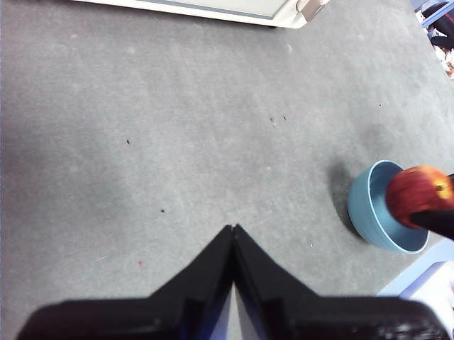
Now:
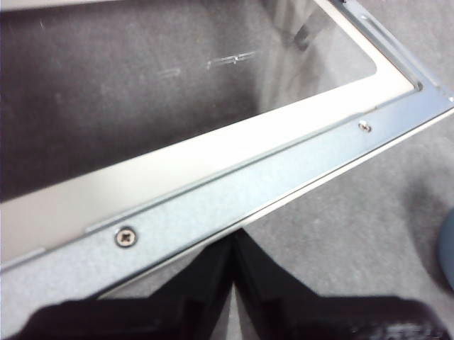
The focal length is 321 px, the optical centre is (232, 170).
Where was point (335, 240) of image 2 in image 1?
[279, 182]
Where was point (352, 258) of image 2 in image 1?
[289, 195]
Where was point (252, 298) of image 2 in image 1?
on the gripper
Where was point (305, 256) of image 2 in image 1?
[259, 185]
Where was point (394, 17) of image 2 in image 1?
[331, 65]
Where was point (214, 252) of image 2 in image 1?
on the gripper
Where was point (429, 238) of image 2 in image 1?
[343, 200]
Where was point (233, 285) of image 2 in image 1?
on the gripper
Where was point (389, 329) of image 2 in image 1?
on the gripper
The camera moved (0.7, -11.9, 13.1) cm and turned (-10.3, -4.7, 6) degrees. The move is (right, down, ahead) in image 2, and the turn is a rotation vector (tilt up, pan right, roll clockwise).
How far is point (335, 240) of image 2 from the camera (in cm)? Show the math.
Same point in image 1: (279, 182)
Lens distortion: small
Corrected for the turn = (279, 182) rotated by (10.3, 4.7, -6) degrees = (305, 117)
Shift in y = 117 - 240 = -123 px
Pixels from centre = 117 - 170 = -53 px
Depth = (focal length × move down - pixels from centre × move ahead) / shift = (321 × (-11.9) - (-53) × 13.1) / (-123) = (-3819.9 - (-694.3)) / (-123) = -3125.6 / (-123) = 25.4 cm
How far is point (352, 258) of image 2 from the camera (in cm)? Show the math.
Same point in image 1: (289, 195)
Lens distortion: small
Corrected for the turn = (289, 195) rotated by (10.3, 4.7, -6) degrees = (316, 129)
Shift in y = 129 - 258 = -129 px
Pixels from centre = 129 - 170 = -41 px
Depth = (focal length × move down - pixels from centre × move ahead) / shift = (321 × (-11.9) - (-41) × 13.1) / (-129) = (-3819.9 - (-537.1)) / (-129) = -3282.8 / (-129) = 25.4 cm
